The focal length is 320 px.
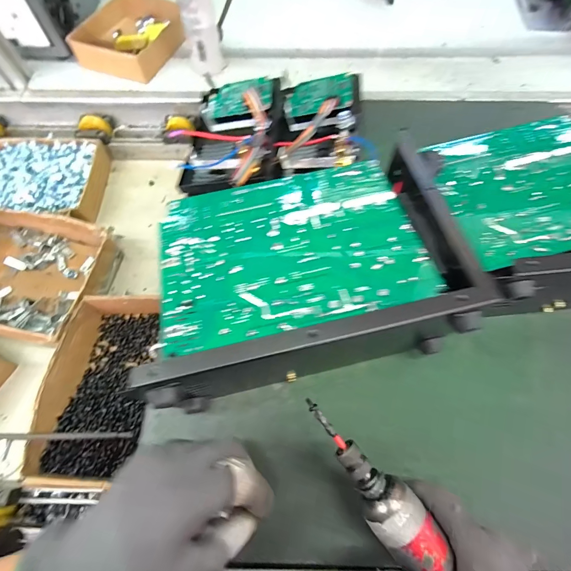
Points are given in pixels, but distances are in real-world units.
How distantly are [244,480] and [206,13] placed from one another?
603mm

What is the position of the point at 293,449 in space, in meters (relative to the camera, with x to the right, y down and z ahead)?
(0.007, 0.161, 0.313)

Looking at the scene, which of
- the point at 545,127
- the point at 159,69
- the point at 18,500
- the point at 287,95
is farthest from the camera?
the point at 159,69

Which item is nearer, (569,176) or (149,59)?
(569,176)

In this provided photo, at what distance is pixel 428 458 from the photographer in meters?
0.32

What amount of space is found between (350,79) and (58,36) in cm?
48.5

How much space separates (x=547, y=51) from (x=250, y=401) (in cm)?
79.8

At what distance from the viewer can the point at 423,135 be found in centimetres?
54.2

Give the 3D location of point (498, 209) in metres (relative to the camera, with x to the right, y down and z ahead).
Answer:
(0.231, -0.082, 0.343)

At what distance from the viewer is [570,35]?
0.59 m

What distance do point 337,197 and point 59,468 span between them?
42.0cm

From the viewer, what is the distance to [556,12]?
619mm

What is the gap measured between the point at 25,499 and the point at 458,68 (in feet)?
2.84

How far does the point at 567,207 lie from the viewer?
1.113ft

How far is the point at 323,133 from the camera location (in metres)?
0.44

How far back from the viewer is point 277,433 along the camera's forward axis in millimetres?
318

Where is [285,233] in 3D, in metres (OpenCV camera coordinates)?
(0.000, -0.049, 0.295)

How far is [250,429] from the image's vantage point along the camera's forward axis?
31.6cm

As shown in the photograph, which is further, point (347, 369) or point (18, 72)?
point (18, 72)

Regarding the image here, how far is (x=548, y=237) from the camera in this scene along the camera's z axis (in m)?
0.33

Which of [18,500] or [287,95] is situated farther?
[287,95]

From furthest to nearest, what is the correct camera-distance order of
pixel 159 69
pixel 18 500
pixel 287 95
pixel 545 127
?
1. pixel 159 69
2. pixel 287 95
3. pixel 545 127
4. pixel 18 500

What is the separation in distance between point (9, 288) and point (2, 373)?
0.13 metres
